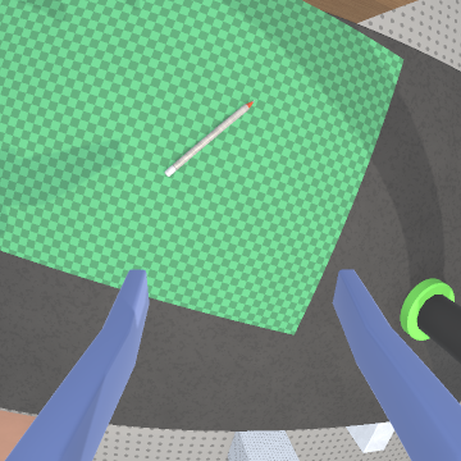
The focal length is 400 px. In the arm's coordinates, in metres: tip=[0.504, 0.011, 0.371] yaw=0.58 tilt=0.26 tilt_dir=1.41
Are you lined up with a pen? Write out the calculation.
Pen: at (208, 138)
Going straight down, the gripper lands at: (172, 175)
Error right in the image ≈ 0.035 m
Error up in the image ≈ 0.038 m
Image right, in the arm's axes = (cos(yaw), sin(yaw)) = (cos(0.58), sin(0.58)) = (0.836, 0.548)
Image up, in the arm's axes = (-sin(yaw), cos(yaw)) = (-0.548, 0.836)
Move = error right * image right + error up * image up = 0.035 * (0.836, 0.548) + 0.038 * (-0.548, 0.836) = (0.008, 0.051) m
Goal = tip + move = (0.504, 0.011) + (0.008, 0.051) = (0.512, 0.062) m
Distance to move = sqrt(0.008^2 + 0.051^2) = 0.052 m
Lined up (within 0.02 m)? 0.052 >= 0.02, so no
